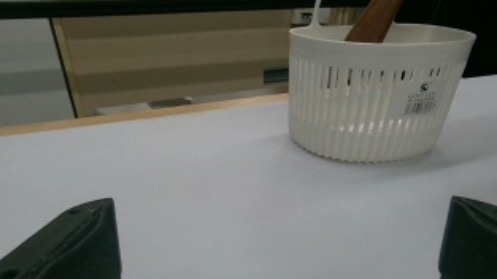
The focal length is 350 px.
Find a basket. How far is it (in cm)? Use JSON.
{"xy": [370, 91], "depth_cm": 26.9}
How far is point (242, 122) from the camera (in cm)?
39.5
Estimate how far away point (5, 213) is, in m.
0.245
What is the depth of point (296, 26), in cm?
148.8
